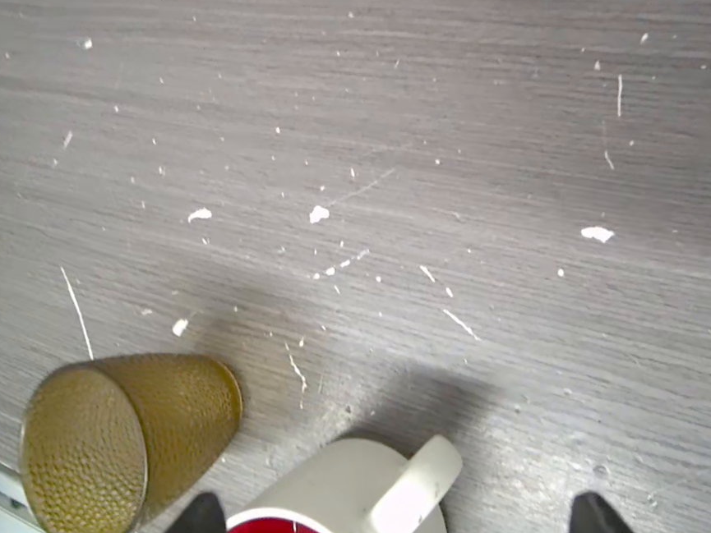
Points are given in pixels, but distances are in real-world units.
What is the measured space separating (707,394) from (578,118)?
0.389ft

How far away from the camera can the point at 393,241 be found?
27.1 cm

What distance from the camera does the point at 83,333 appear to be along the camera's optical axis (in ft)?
1.172

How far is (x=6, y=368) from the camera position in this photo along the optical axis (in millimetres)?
386

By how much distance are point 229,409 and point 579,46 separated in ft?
0.778

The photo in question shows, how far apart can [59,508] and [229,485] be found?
0.087 metres

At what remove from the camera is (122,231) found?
0.342 meters

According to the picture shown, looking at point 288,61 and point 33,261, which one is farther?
point 33,261

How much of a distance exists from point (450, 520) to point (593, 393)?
0.286 feet

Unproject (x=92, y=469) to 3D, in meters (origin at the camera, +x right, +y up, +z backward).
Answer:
(-0.105, -0.075, -0.246)

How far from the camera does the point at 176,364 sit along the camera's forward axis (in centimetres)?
28.1

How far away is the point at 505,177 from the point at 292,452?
170 millimetres

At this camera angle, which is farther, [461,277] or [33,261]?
[33,261]

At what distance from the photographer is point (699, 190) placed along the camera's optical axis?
21.3cm

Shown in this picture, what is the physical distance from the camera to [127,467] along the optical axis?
0.241m

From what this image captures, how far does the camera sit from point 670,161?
21.7 cm

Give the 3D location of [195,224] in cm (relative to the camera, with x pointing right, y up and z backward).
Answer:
(-8.8, 2.4, -32.0)

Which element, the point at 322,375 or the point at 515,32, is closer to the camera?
the point at 515,32

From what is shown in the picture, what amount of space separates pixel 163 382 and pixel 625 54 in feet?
0.801

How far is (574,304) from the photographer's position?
0.237m

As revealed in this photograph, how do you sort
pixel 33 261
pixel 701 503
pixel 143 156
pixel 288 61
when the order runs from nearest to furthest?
1. pixel 701 503
2. pixel 288 61
3. pixel 143 156
4. pixel 33 261

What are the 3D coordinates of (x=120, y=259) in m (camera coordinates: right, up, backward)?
(-0.137, 0.006, -0.343)

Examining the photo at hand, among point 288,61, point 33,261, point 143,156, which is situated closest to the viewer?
point 288,61
